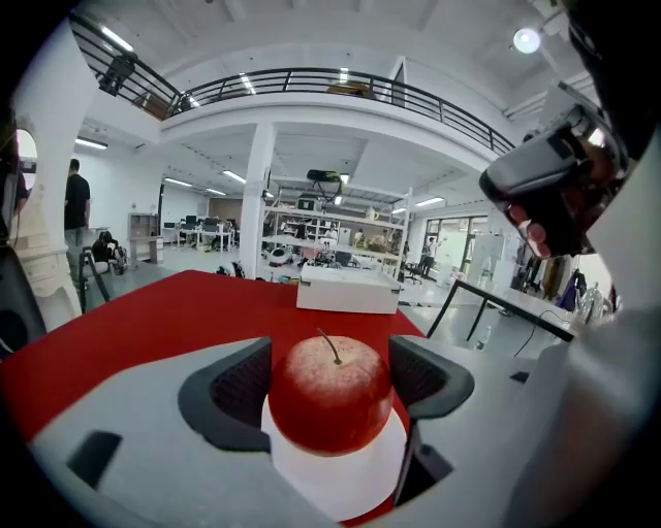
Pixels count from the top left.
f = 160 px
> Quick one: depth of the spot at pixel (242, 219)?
190.6 centimeters.
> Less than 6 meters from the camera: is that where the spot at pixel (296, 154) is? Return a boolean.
True
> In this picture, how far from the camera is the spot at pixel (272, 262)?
221.5 centimeters.
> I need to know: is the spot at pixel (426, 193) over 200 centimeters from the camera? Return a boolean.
True
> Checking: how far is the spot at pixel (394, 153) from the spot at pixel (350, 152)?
86.7 centimeters.
